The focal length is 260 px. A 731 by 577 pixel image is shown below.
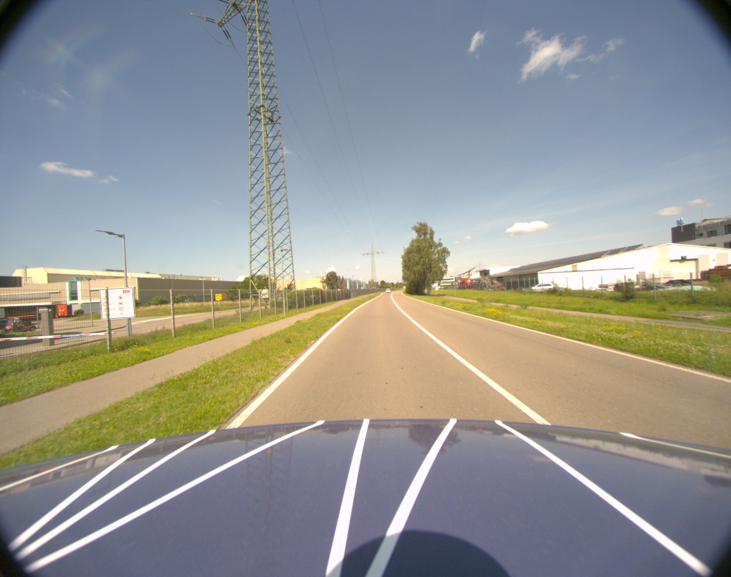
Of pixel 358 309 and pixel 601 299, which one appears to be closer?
pixel 358 309

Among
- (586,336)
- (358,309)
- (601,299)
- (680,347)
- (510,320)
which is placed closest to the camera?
(680,347)

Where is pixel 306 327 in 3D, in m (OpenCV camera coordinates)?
(-2.86, 1.70, 12.20)

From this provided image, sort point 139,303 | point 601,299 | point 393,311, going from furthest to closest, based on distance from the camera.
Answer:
point 601,299 → point 393,311 → point 139,303

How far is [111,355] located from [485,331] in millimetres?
12826

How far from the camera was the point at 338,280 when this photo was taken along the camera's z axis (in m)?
46.1

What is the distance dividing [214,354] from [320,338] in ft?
10.7

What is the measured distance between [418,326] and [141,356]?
953 centimetres

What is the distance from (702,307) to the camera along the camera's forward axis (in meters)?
16.5

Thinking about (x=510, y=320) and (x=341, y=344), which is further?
(x=510, y=320)

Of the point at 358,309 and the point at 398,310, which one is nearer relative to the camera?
the point at 398,310

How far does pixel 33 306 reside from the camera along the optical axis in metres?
6.64

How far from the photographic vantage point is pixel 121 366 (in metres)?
6.61

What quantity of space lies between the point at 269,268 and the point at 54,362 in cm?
2246

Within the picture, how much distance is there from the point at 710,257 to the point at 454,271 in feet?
130

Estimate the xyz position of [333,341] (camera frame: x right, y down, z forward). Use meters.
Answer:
(-1.10, 1.66, 8.48)

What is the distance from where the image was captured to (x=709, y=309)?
53.0 ft

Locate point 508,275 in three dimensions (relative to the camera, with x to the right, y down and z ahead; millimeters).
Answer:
(31384, -3592, 57064)

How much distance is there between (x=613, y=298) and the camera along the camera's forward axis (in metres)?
23.7

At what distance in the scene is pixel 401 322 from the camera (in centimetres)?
1273

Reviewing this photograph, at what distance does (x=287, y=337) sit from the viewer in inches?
378

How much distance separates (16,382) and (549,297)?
38.4 meters

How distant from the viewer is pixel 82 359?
293 inches
